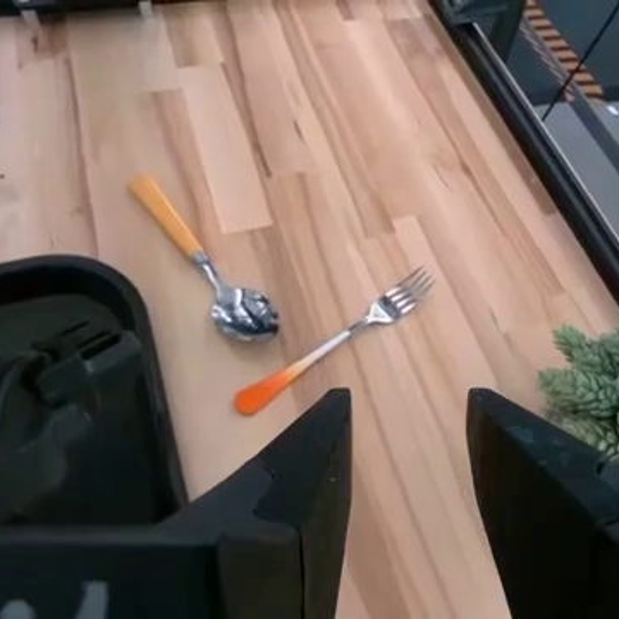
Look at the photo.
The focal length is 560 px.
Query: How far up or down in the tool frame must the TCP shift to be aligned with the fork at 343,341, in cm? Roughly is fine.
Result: 11 down
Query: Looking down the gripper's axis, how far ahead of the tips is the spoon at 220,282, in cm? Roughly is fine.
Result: 30
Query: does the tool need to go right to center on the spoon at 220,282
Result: no
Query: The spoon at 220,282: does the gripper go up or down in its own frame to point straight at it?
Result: down
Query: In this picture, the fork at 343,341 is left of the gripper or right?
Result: left
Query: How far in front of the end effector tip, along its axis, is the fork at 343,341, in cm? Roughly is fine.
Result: 28
